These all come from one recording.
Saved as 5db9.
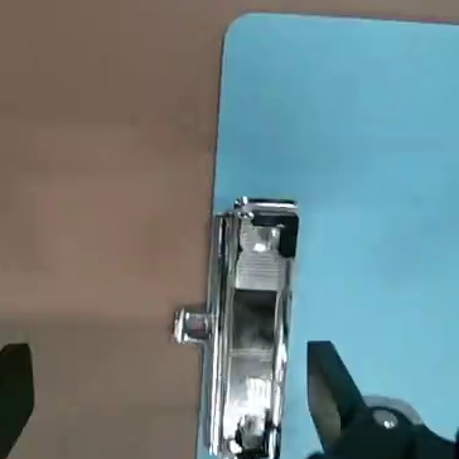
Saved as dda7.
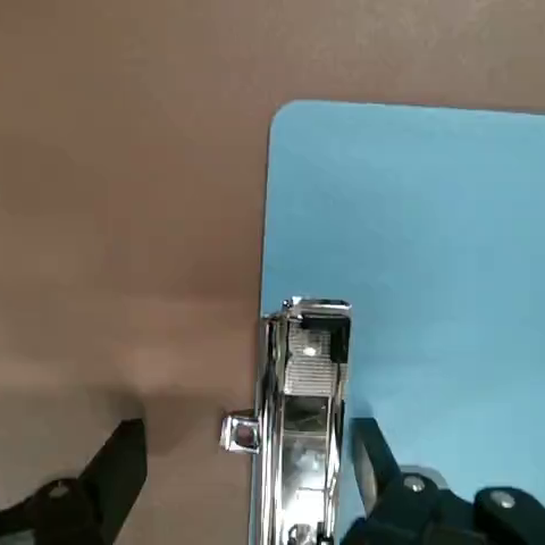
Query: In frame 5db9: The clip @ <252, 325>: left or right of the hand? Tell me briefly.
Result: The clip @ <252, 325> is positioned to the gripper's right.
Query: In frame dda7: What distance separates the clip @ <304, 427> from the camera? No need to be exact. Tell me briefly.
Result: The depth of the clip @ <304, 427> is 15cm.
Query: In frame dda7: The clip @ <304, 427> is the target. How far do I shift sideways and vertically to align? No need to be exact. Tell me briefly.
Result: Centering the claw on the clip @ <304, 427> means moving it 2cm right and 0cm up.
